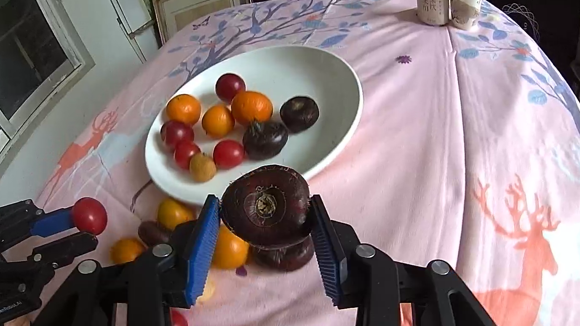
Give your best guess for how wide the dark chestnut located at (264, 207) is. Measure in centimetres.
roughly 4.0 centimetres
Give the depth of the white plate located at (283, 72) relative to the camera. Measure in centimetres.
roughly 35.7 centimetres
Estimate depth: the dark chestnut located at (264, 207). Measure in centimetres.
roughly 11.4 centimetres
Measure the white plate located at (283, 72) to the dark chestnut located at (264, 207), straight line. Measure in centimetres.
roughly 27.3 centimetres
